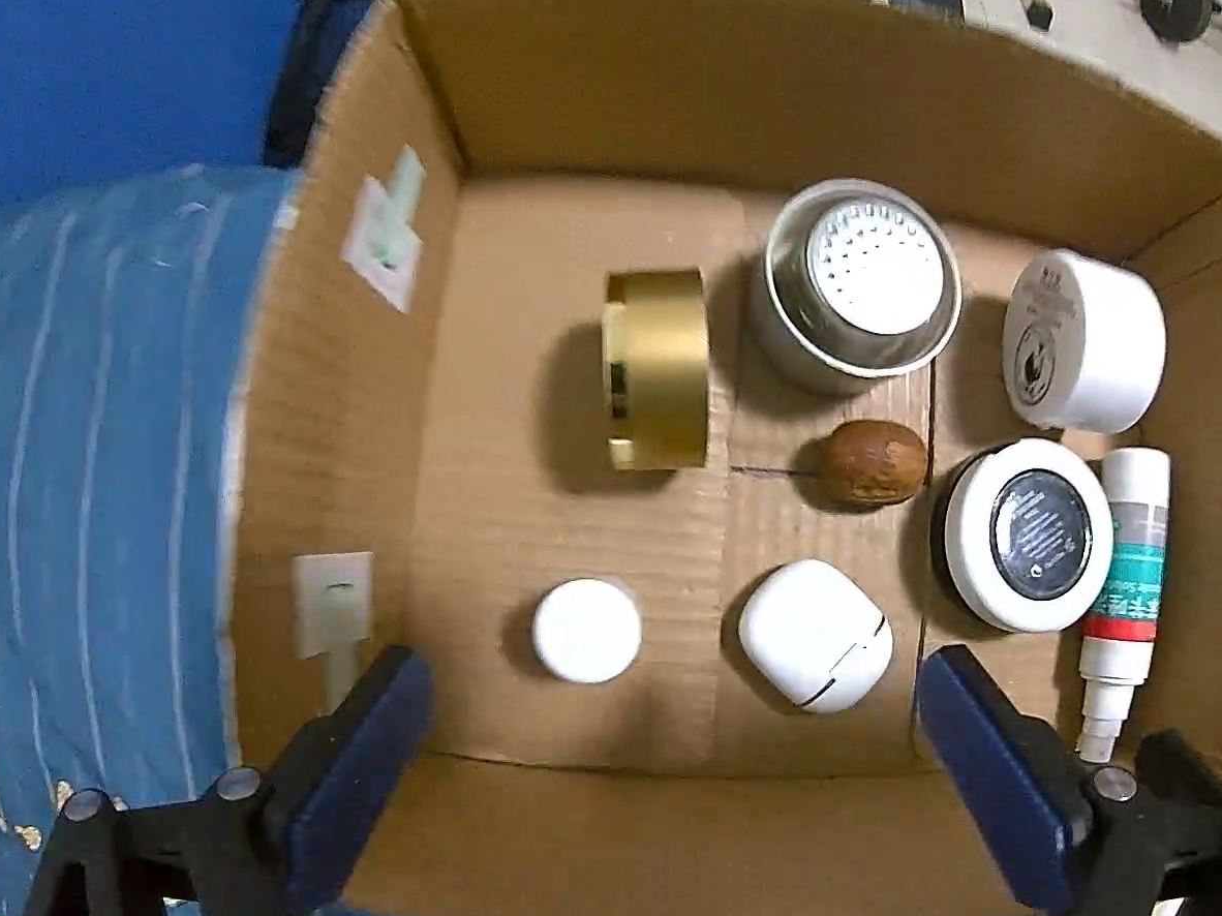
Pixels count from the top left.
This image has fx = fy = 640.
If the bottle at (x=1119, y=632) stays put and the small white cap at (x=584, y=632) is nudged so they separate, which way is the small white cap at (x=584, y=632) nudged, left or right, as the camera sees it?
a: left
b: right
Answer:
a
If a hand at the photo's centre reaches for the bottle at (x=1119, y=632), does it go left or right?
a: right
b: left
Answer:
a
